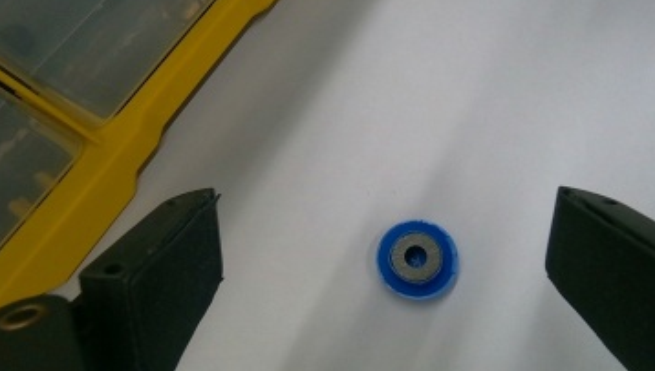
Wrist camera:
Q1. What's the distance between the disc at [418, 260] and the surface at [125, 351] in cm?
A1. The disc at [418, 260] and the surface at [125, 351] sit about 10.2 cm from each other.

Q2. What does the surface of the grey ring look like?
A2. Rough and grainy

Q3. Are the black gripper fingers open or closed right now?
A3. The gripper is open, with its fingers spread wide apart.

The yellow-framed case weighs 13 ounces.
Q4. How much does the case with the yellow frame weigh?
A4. The yellow-framed case weighs 13 ounces.

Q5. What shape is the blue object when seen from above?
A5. Round, like a disc

